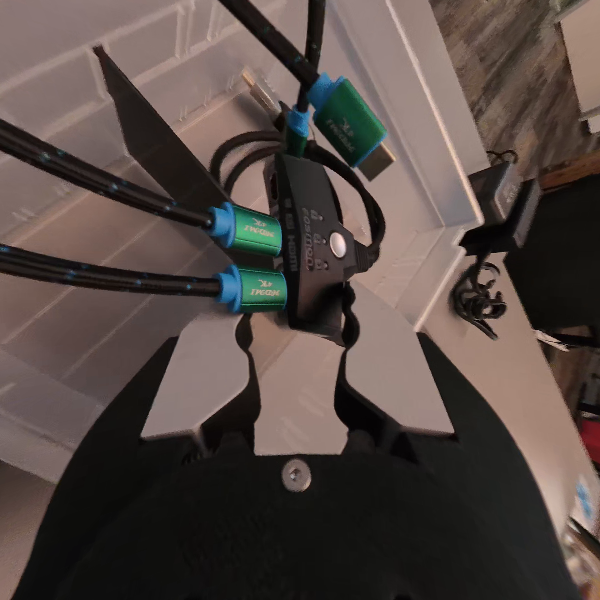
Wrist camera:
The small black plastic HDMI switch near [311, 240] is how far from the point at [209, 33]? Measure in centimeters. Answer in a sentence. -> The distance from the point at [209, 33] to the small black plastic HDMI switch near [311, 240] is 13.0 centimetres.
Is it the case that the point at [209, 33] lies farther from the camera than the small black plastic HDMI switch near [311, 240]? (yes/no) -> yes
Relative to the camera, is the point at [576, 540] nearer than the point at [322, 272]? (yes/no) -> no
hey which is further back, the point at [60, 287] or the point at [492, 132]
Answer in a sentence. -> Ranking the point at [60, 287] and the point at [492, 132] by depth, the farther comes out as the point at [492, 132].
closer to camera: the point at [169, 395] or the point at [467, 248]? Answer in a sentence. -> Comparing how far the point at [169, 395] and the point at [467, 248] are from the camera, the nearer is the point at [169, 395].
